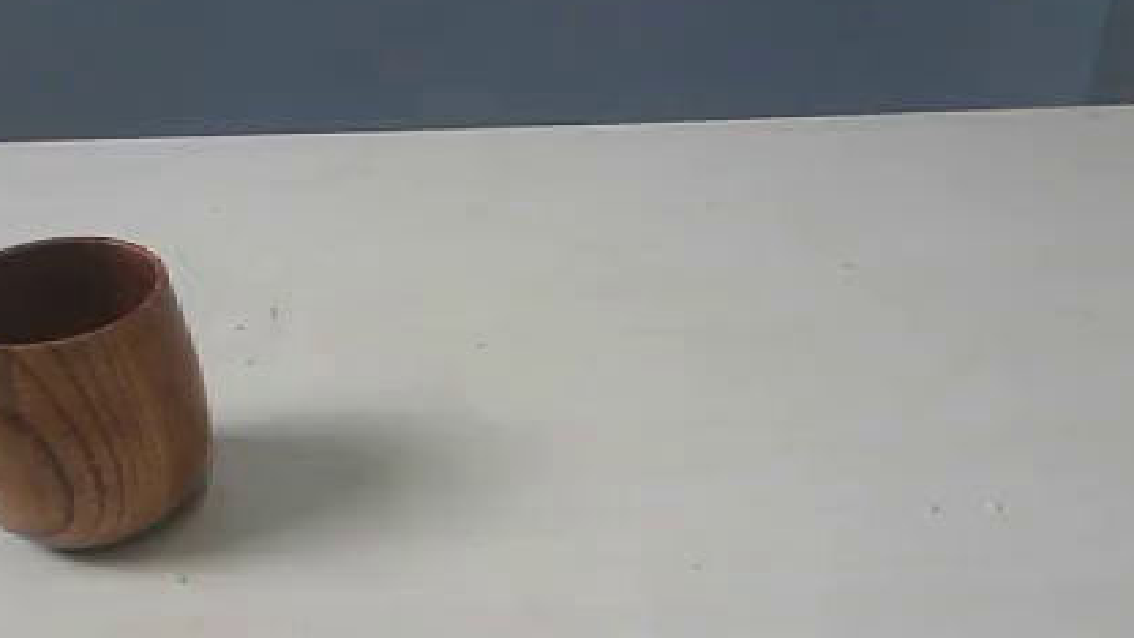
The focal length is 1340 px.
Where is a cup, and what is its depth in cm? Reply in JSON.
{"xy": [64, 369], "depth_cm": 35.8}
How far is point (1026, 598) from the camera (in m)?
0.380
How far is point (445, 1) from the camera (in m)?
0.875
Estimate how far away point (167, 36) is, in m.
0.871
